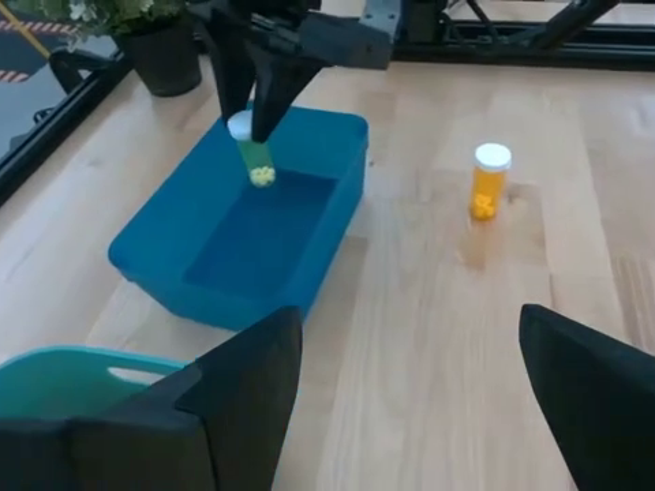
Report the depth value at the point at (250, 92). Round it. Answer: 34 centimeters
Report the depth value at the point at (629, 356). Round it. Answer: 7 centimeters
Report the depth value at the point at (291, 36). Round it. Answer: 26 centimeters
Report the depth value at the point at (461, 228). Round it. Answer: 35 centimeters
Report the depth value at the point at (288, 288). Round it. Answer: 26 centimeters
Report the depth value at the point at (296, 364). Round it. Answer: 10 centimeters
